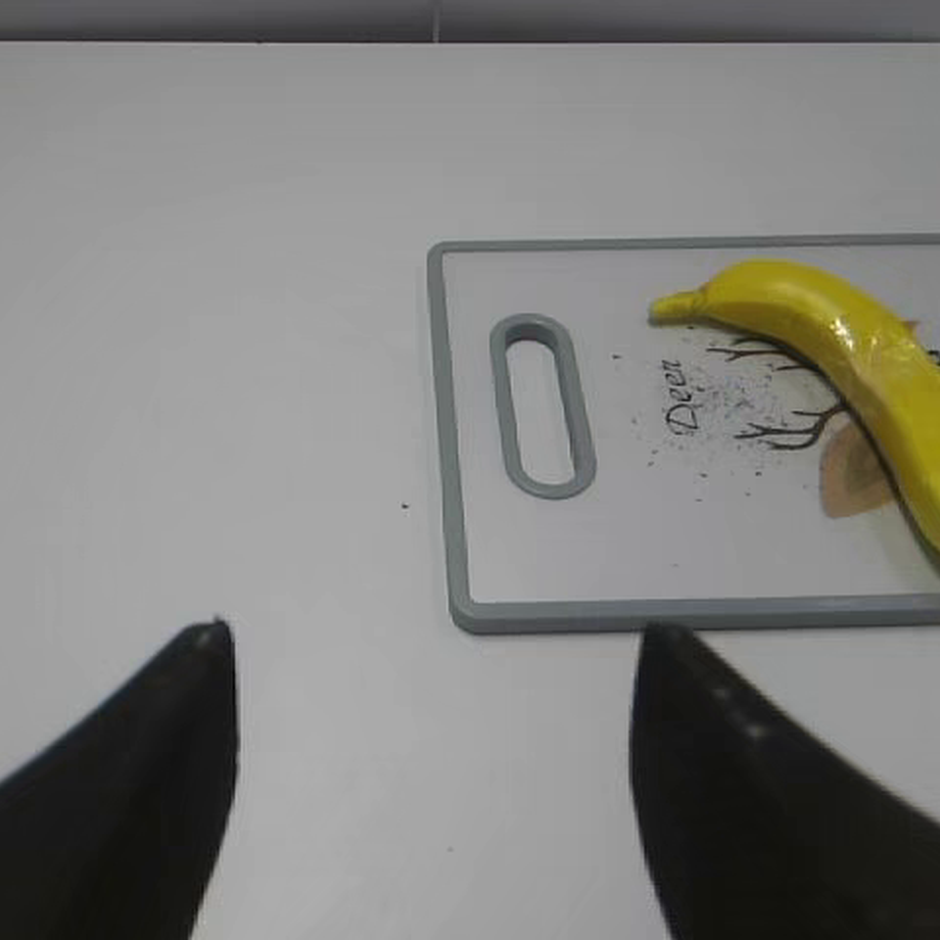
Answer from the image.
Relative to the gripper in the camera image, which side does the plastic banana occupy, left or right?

right

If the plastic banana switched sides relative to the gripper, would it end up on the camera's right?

no

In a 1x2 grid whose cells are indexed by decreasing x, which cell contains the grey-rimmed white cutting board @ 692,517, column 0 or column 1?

column 0

